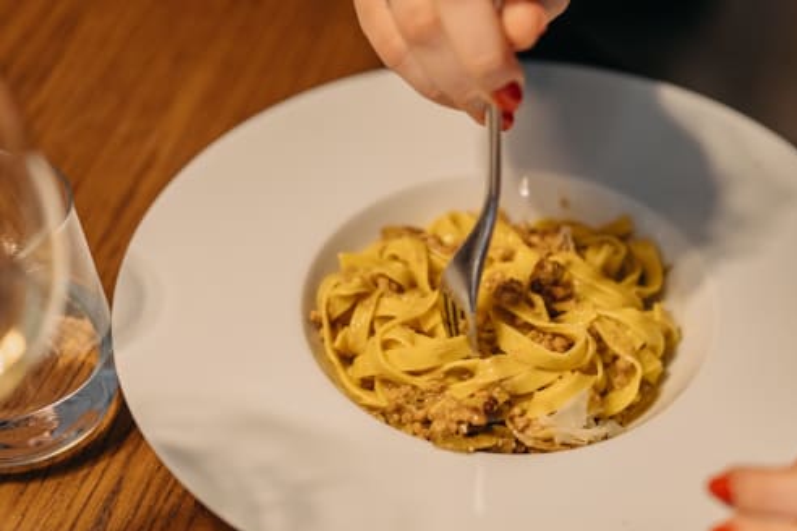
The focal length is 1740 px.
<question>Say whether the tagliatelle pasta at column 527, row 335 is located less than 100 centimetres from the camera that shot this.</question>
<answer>yep</answer>
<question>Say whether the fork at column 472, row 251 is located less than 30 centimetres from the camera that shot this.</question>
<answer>nope</answer>
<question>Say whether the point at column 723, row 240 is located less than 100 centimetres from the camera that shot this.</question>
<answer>yep</answer>
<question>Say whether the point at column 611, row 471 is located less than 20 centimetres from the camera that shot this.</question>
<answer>nope</answer>
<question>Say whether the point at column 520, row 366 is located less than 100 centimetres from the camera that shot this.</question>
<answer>yep</answer>
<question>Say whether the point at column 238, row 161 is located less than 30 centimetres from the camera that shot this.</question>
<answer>nope</answer>
